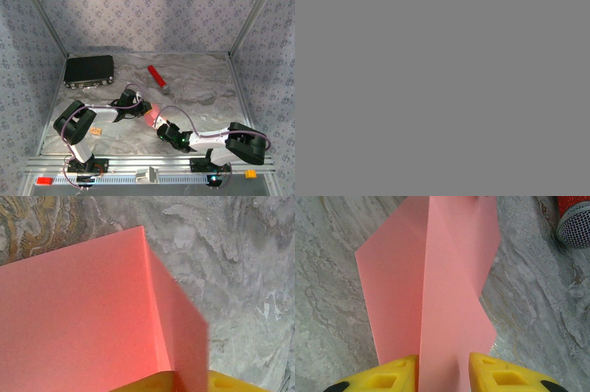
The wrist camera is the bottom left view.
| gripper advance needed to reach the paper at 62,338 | 2.0 centimeters. |
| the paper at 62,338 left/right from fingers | Left: 5.1 centimeters. |
